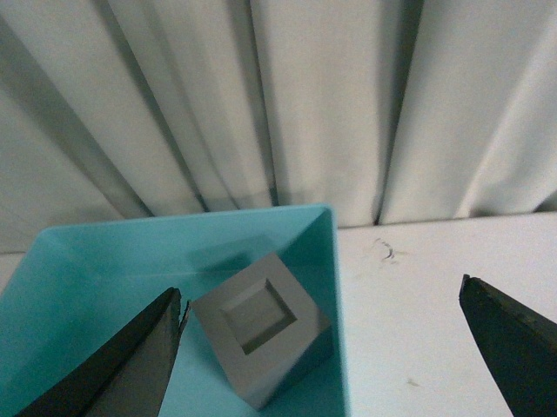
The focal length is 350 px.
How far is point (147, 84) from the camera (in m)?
0.281
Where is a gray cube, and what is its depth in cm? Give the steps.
Pixel: (270, 334)
Opposite edges: (231, 277), (298, 380)
Size in the image = √((298 − 231)² + (380 − 277)²) = 123 px
Physical size ≈ 11.1 cm
Depth = focal length × physical size / size in the image = 350 × 11.1 / 123 = 31.6 cm
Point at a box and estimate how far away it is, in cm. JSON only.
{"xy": [85, 277], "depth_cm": 42.6}
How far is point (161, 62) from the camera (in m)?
0.246
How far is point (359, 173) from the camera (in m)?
0.357
